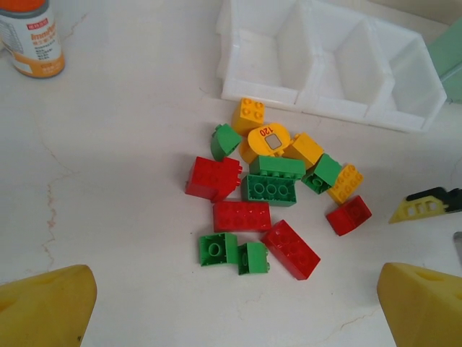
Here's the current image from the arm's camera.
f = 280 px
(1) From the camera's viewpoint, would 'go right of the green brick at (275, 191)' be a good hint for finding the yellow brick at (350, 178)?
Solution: yes
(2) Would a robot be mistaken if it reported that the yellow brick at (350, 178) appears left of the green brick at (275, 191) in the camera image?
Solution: yes
